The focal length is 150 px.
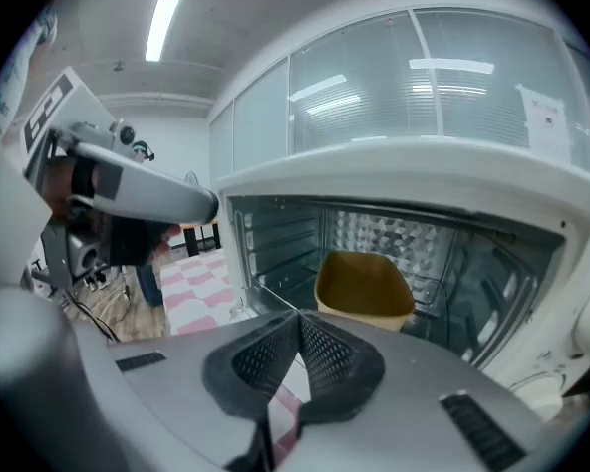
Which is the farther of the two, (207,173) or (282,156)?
(207,173)

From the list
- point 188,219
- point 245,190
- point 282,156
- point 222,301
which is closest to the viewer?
point 188,219

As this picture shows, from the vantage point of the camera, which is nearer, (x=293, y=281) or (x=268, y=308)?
(x=268, y=308)

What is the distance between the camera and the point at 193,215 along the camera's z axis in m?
0.09

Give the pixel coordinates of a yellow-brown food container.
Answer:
(362,285)

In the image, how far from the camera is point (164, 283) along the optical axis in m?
0.38

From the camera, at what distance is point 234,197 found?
0.22 m

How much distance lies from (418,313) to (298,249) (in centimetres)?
29.8

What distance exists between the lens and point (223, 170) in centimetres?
215.4

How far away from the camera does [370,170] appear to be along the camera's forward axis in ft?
0.22

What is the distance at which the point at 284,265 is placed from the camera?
0.33 metres

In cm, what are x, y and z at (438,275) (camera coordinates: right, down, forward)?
(27.4, 7.5, 21.5)

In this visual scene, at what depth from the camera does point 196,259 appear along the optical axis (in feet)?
1.81

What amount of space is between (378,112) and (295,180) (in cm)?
100.3

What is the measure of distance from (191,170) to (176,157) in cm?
38.0

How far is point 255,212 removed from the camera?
256 millimetres

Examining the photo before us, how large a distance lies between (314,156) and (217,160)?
283.3 cm

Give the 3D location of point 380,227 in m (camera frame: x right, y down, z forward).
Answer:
(0.179, -0.018, 0.289)
